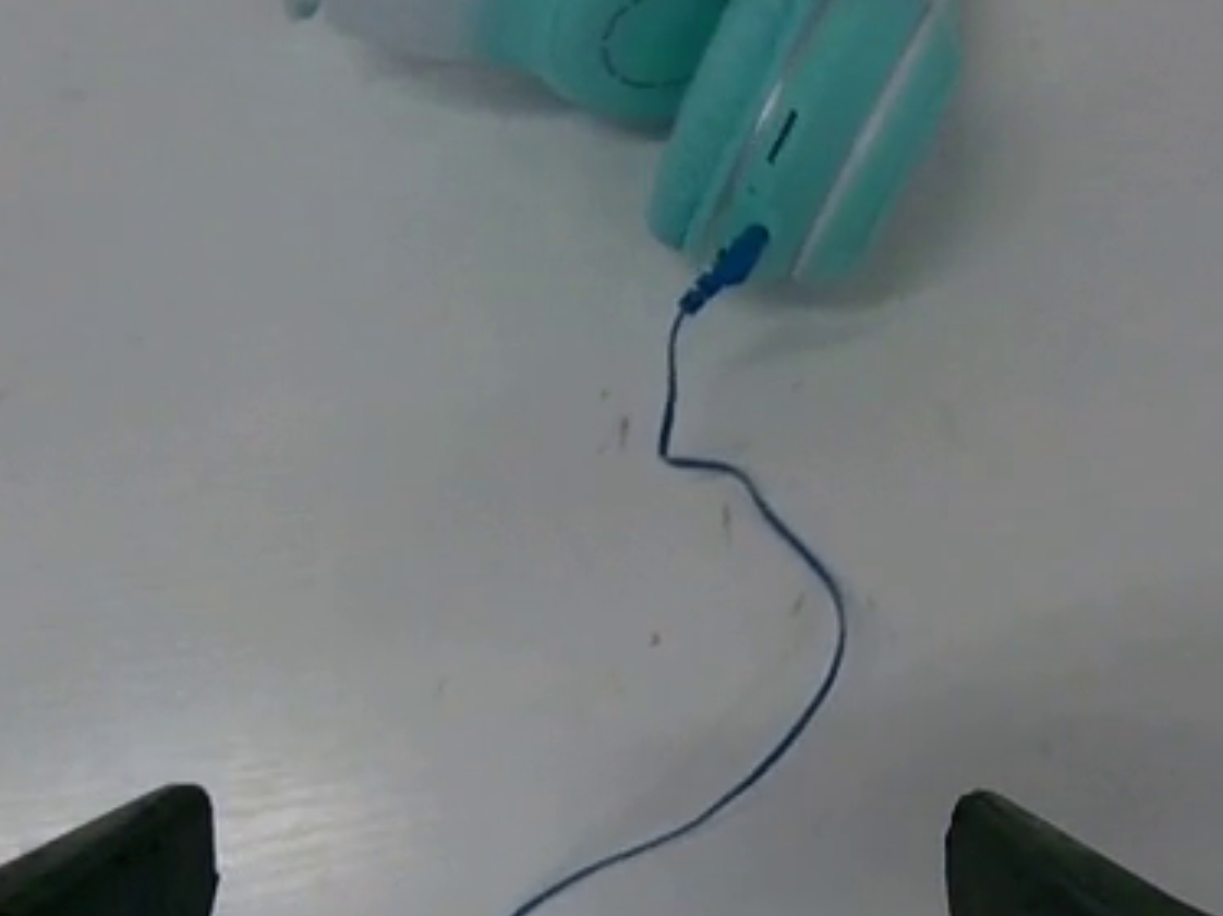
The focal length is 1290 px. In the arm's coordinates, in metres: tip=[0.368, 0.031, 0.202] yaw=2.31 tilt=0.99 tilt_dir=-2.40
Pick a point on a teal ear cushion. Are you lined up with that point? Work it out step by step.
Teal ear cushion: at (773, 8)
Spot straight below the gripper: (606, 813)
Error right in the picture ≈ 0.037 m
Error up in the picture ≈ 0.172 m
Picture right, in the arm's axes = (cos(yaw), sin(yaw)) = (cos(2.31), sin(2.31)) = (-0.674, 0.739)
Picture up, in the arm's axes = (-sin(yaw), cos(yaw)) = (-0.739, -0.674)
Move = error right × picture right + error up × picture up = 0.037 × (-0.674, 0.739) + 0.172 × (-0.739, -0.674) = (-0.152, -0.089) m
New position = tip + move = (0.368, 0.031) + (-0.152, -0.089) = (0.216, -0.058) m
Length of the move = √((-0.152)² + (-0.089)²) = 0.176 m
Lined up (within 0.02 m)? 0.176 ≥ 0.02, so no
